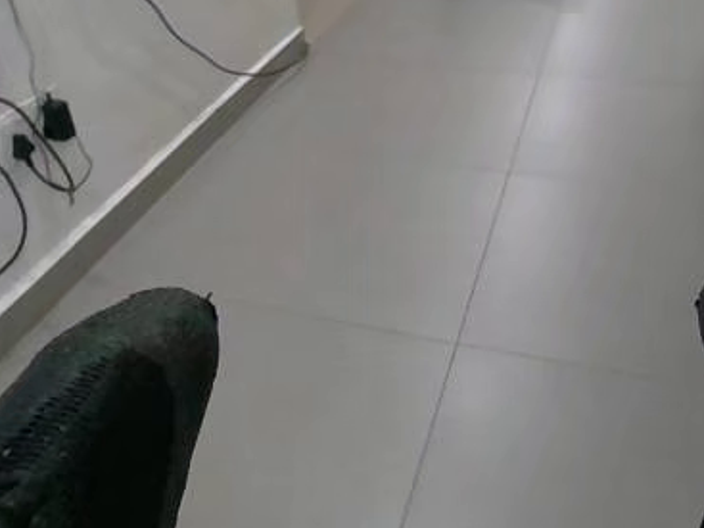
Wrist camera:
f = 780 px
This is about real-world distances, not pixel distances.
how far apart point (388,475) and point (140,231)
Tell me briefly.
Around 2.3 feet, point to point.
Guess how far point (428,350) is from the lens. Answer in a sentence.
It's about 3.9 feet away.
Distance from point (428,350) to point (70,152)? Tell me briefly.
About 2.1 feet, straight-line.
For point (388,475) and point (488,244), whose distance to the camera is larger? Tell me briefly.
Point (488,244).
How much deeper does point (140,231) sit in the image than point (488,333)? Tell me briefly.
Something like 0.8 feet.
